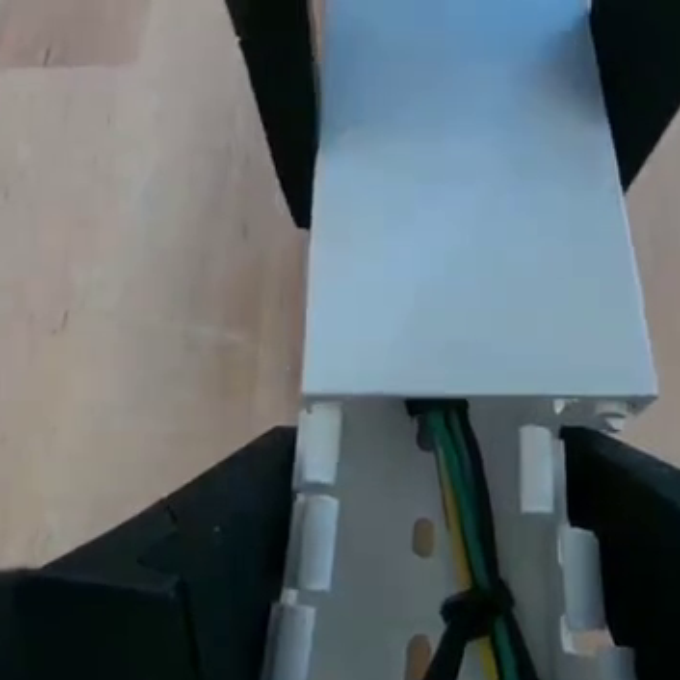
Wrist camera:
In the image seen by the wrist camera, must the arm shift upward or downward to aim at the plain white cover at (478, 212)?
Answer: up
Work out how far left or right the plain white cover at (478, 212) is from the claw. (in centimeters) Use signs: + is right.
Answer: 0.7
